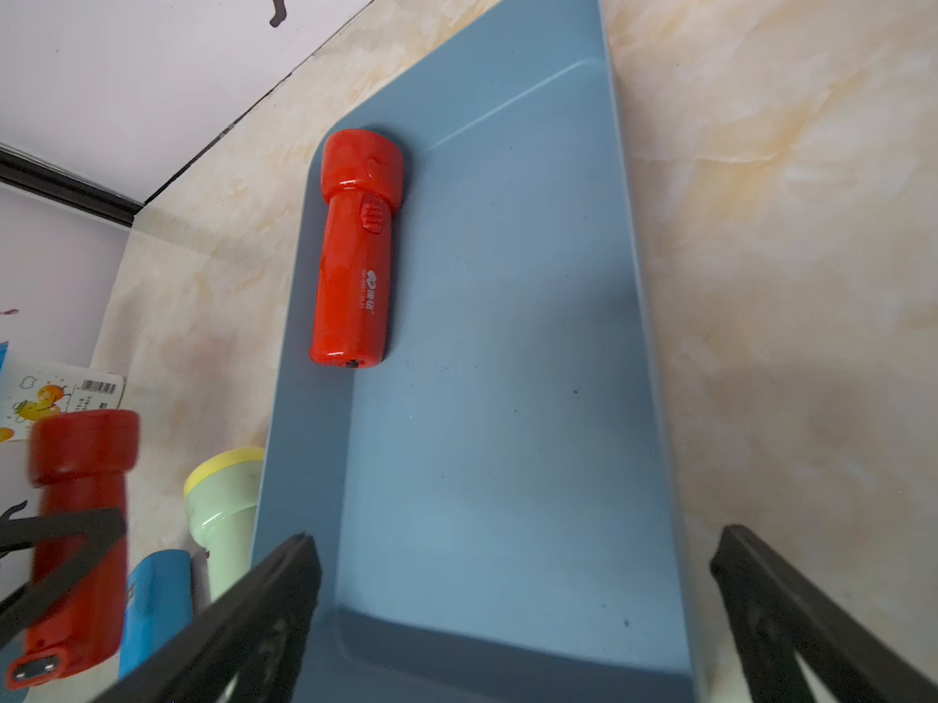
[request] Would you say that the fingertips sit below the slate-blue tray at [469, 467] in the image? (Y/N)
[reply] Y
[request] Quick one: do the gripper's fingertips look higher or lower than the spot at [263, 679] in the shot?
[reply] higher
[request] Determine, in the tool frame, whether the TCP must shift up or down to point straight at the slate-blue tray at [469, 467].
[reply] down
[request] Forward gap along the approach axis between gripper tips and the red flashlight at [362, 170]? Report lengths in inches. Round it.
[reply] 7in
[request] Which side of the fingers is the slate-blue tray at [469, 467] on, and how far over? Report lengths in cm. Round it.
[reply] 2cm to the left
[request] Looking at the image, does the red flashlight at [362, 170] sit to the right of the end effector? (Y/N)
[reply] N
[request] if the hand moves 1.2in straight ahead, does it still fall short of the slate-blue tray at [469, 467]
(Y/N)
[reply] Y
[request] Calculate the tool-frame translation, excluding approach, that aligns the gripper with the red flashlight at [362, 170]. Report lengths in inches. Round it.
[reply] 3in to the left, then 2in up
